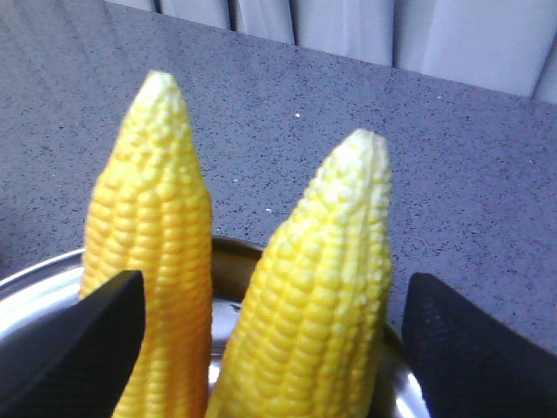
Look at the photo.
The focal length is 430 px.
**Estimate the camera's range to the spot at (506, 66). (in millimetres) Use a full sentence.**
The spot at (506, 66) appears at a camera distance of 377mm.

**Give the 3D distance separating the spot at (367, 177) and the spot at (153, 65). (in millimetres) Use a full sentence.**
distance from the spot at (367, 177) to the spot at (153, 65) is roughly 464mm

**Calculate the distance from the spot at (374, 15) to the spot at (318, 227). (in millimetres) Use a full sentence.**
distance from the spot at (374, 15) to the spot at (318, 227) is roughly 357mm

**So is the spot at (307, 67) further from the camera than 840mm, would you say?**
No.

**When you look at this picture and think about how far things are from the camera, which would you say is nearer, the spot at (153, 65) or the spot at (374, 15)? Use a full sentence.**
Of the two, the spot at (153, 65) and the spot at (374, 15), the one nearest the camera is the spot at (374, 15).

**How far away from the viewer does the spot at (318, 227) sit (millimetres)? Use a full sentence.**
Looking through the camera, the spot at (318, 227) is about 111mm away.

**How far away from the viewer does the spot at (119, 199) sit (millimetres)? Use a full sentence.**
Looking through the camera, the spot at (119, 199) is about 131mm away.

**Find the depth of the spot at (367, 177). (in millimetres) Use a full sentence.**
The spot at (367, 177) is at a depth of 109mm.

